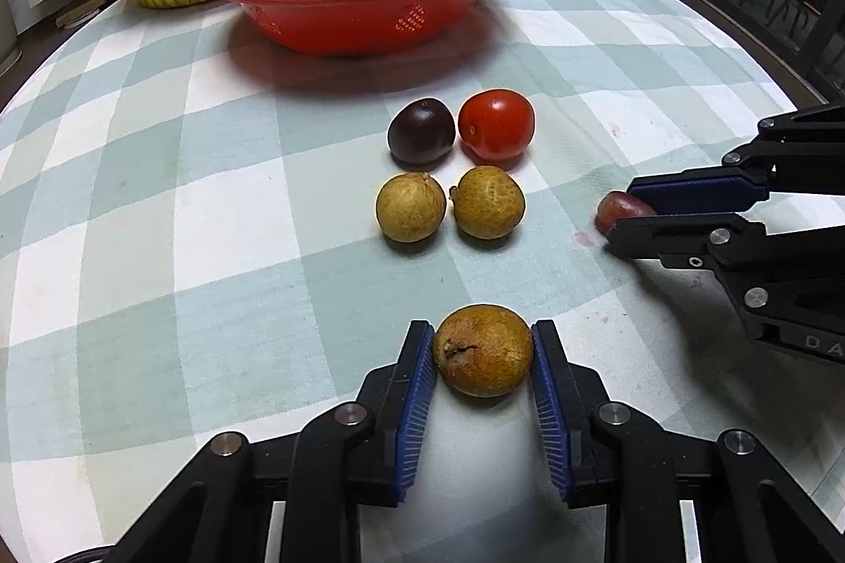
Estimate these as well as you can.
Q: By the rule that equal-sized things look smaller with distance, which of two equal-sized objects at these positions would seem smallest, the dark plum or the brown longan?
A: the dark plum
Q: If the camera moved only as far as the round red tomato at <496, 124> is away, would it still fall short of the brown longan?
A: no
